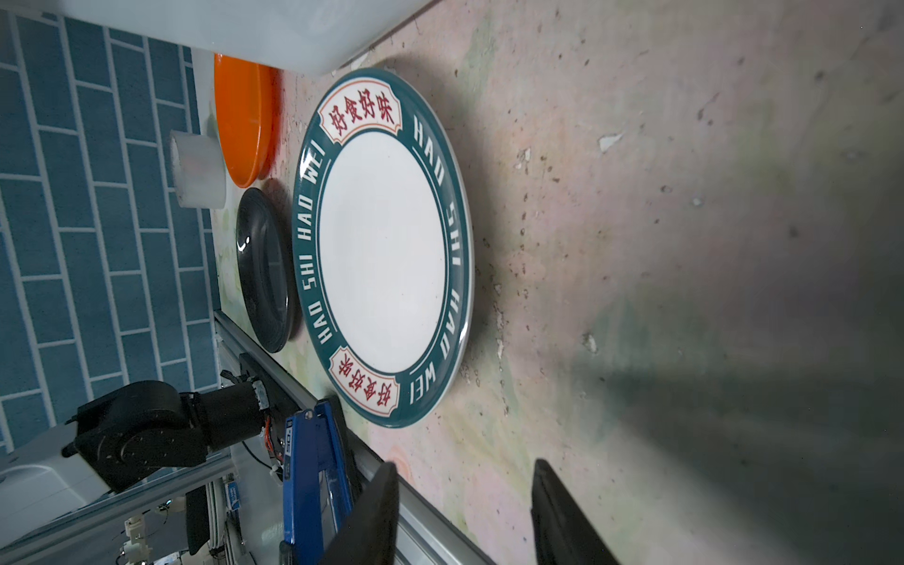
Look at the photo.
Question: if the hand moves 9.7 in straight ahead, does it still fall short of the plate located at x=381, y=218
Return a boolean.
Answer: false

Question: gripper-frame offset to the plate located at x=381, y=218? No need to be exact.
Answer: 4 cm left, 4 cm up, 12 cm forward.

